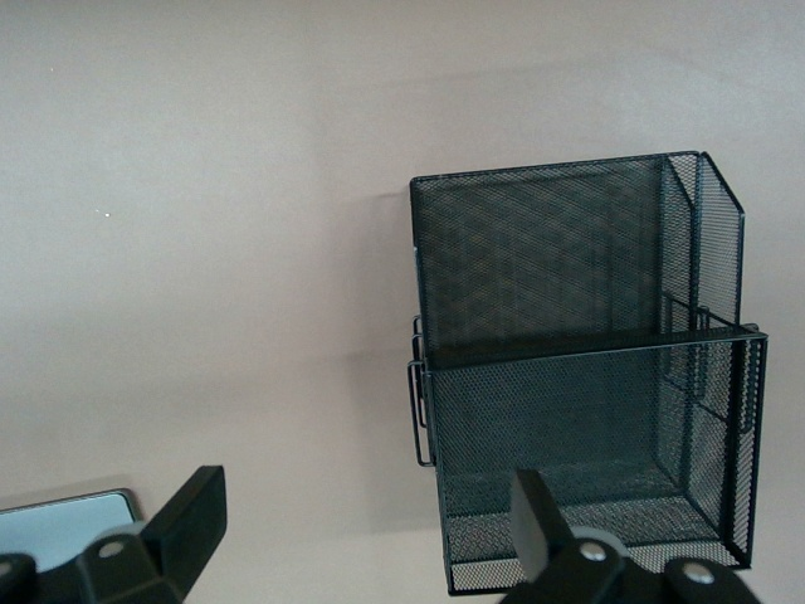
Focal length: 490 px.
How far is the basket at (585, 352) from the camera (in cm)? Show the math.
Real span ≈ 26.7 cm
Edge pixels: (410, 388), (765, 354)
Apparent span = √((765 - 410)² + (388 - 354)²) = 357 px
Depth = focal length · real span / apparent span = 490 · 26.7 / 357 = 36.6 cm
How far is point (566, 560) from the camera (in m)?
0.103
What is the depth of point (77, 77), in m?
0.444
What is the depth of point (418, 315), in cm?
49.4
